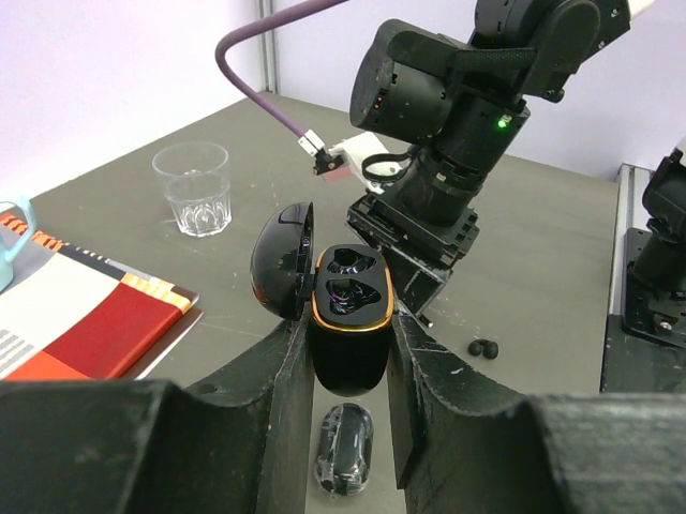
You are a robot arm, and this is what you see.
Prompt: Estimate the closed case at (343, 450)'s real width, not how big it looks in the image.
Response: about 3.9 centimeters

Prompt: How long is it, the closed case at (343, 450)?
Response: about 6.4 centimeters

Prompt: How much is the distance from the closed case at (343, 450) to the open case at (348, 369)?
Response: about 20.7 centimeters

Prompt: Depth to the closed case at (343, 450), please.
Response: about 29.7 centimeters

